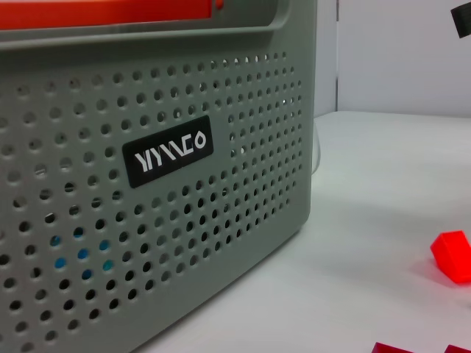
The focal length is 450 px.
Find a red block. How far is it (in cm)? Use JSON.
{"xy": [453, 254], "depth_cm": 28.7}
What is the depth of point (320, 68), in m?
0.82
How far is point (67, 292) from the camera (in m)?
0.19
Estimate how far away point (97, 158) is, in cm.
19.4
